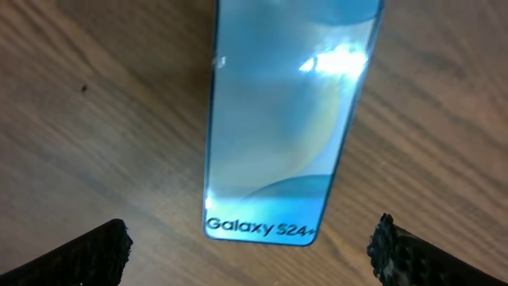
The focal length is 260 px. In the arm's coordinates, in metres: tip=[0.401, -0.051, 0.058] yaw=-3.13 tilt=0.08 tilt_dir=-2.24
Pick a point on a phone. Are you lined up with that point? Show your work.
Phone: at (295, 44)
Spot straight below the gripper: (248, 165)
Gap right in the image ≈ 0.023 m
Gap up in the image ≈ 0.065 m
Image right, in the arm's axes = (cos(yaw), sin(yaw)) = (cos(-3.13), sin(-3.13)) = (-1.000, -0.012)
Image up, in the arm's axes = (-sin(yaw), cos(yaw)) = (0.012, -1.000)
Move = gap right × image right + gap up × image up = 0.023 × (-1.000, -0.012) + 0.065 × (0.012, -1.000) = (-0.022, -0.065) m
Goal = tip + move = (0.401, -0.051) + (-0.022, -0.065) = (0.379, -0.116) m
Distance to move = √((-0.022)² + (-0.065)²) = 0.069 m
Lined up (within 0.02 m)? 0.069 ≥ 0.02, so no
